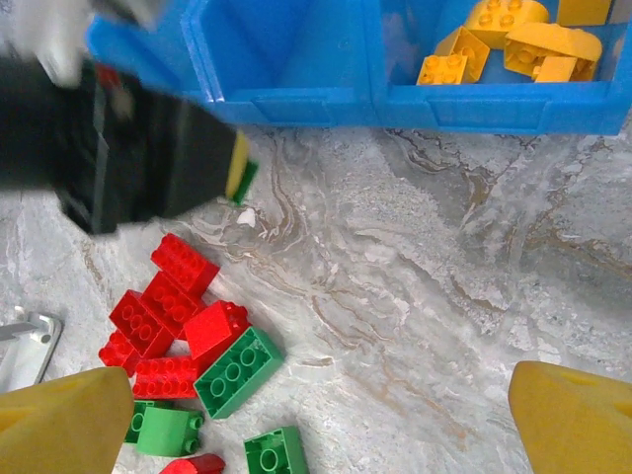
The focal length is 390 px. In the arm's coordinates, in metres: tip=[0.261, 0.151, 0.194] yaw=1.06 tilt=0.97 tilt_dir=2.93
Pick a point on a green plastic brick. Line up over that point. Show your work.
Green plastic brick: pixel (251, 360)
Where the gripper would land: (434, 408)
Error right in the picture ≈ -0.127 m
Error up in the picture ≈ 0.038 m
Picture right, in the arm's axes = (cos(yaw), sin(yaw)) = (cos(1.06), sin(1.06)) = (0.489, 0.872)
Picture up, in the arm's axes = (-sin(yaw), cos(yaw)) = (-0.872, 0.489)
Move = error right · picture right + error up · picture up = -0.127 · (0.489, 0.872) + 0.038 · (-0.872, 0.489) = (-0.095, -0.092) m
New position = tip + move = (0.261, 0.151) + (-0.095, -0.092) = (0.166, 0.059) m
Length of the move = √((-0.095)² + (-0.092)²) = 0.132 m
Lined up before the move (within 0.02 m)? 0.132 ≥ 0.02, so no
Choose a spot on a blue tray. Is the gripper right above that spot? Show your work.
Blue tray: pixel (290, 63)
Where the gripper would land: (434, 408)
Error right in the picture ≈ -0.096 m
Error up in the picture ≈ 0.338 m
Picture right, in the arm's axes = (cos(yaw), sin(yaw)) = (cos(1.06), sin(1.06)) = (0.489, 0.872)
Picture up, in the arm's axes = (-sin(yaw), cos(yaw)) = (-0.872, 0.489)
Move = error right · picture right + error up · picture up = -0.096 · (0.489, 0.872) + 0.338 · (-0.872, 0.489) = (-0.342, 0.082) m
New position = tip + move = (0.261, 0.151) + (-0.342, 0.082) = (-0.081, 0.233) m
Length of the move = √((-0.342)² + 0.082²) = 0.352 m
Lined up (within 0.02 m)? 0.352 ≥ 0.02, so no
